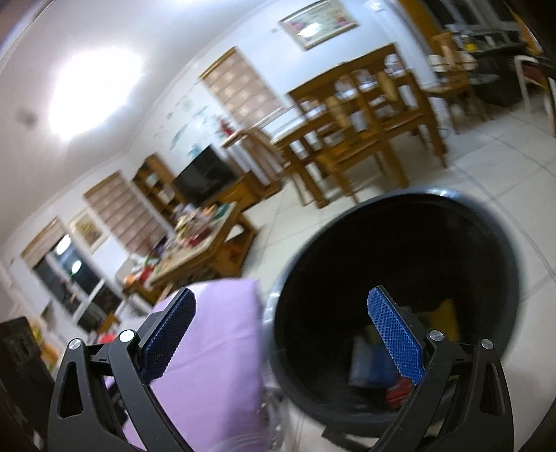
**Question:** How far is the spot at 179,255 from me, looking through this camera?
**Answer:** 2.04 m

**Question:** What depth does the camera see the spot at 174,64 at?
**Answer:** 2.26 m

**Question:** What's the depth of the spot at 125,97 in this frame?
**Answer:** 2.11 m

